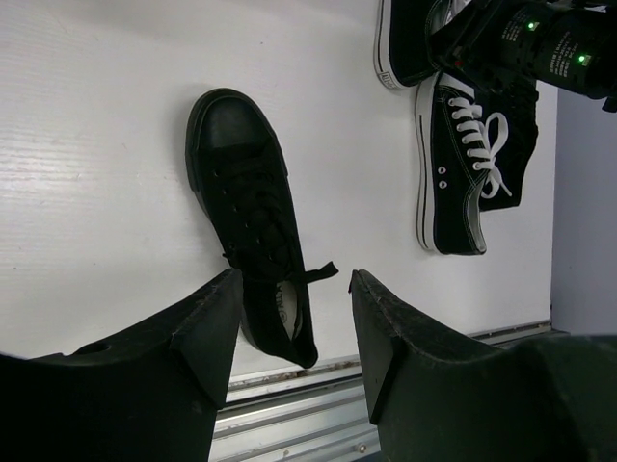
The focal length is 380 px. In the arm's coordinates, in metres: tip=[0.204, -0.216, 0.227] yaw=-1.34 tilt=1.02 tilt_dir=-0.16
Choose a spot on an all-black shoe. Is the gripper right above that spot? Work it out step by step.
All-black shoe: pixel (236, 168)
Spot straight below the gripper: (177, 258)
Gap right in the picture ≈ 0.036 m
Gap up in the picture ≈ 0.075 m
Picture right, in the arm's axes = (cos(yaw), sin(yaw)) = (cos(-1.34), sin(-1.34)) = (0.229, -0.973)
Picture up, in the arm's axes = (-sin(yaw), cos(yaw)) = (0.973, 0.229)
Move = gap right · picture right + gap up · picture up = 0.036 · (0.229, -0.973) + 0.075 · (0.973, 0.229) = (0.081, -0.018) m
Target = tip + move = (0.204, -0.216) + (0.081, -0.018) = (0.285, -0.234) m
Length of the move = √(0.081² + (-0.018)²) = 0.083 m
Lined up (within 0.02 m)? 0.083 ≥ 0.02, so no
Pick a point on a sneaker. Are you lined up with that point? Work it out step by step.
Sneaker: pixel (457, 153)
Spot straight below the gripper: (177, 258)
Gap right in the picture ≈ 0.307 m
Gap up in the picture ≈ 0.119 m
Picture right, in the arm's axes = (cos(yaw), sin(yaw)) = (cos(-1.34), sin(-1.34)) = (0.229, -0.973)
Picture up, in the arm's axes = (-sin(yaw), cos(yaw)) = (0.973, 0.229)
Move = gap right · picture right + gap up · picture up = 0.307 · (0.229, -0.973) + 0.119 · (0.973, 0.229) = (0.186, -0.271) m
Target = tip + move = (0.204, -0.216) + (0.186, -0.271) = (0.390, -0.487) m
Length of the move = √(0.186² + (-0.271)²) = 0.329 m
Lined up (within 0.02 m)? 0.329 ≥ 0.02, so no
